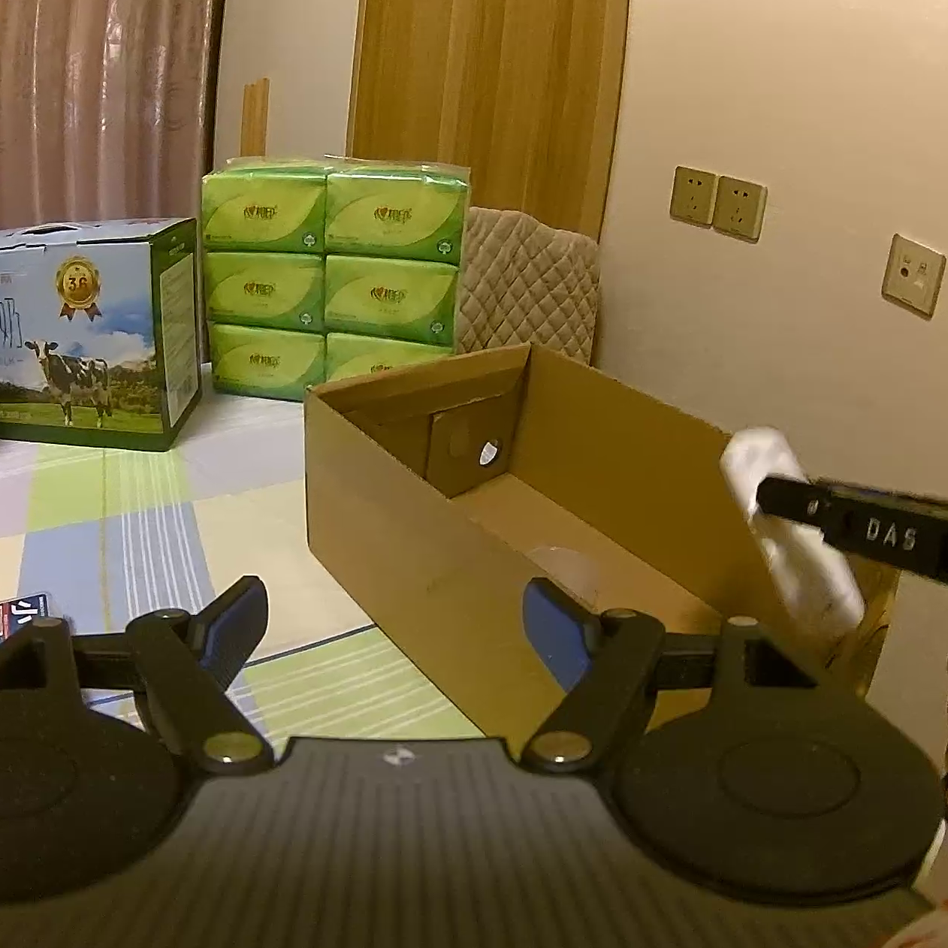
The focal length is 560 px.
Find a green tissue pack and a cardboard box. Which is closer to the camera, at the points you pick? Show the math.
Green tissue pack: pixel (380, 297), depth ≈ 53.1 cm
Cardboard box: pixel (67, 331), depth ≈ 42.7 cm
Depths: 42.7 < 53.1
Closer to the camera: cardboard box
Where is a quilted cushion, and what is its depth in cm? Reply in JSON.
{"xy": [530, 276], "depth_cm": 79.7}
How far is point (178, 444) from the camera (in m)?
0.512
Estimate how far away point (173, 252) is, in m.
0.454
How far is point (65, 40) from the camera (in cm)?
89.3
